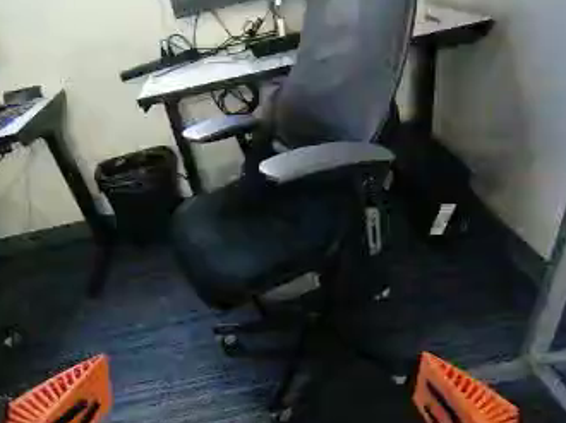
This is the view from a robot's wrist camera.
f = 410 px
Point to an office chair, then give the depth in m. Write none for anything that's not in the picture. (352, 52), 1.0 m
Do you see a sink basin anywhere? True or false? False.
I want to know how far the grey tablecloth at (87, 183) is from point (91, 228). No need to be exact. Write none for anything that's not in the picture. none
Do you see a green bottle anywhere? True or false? False.
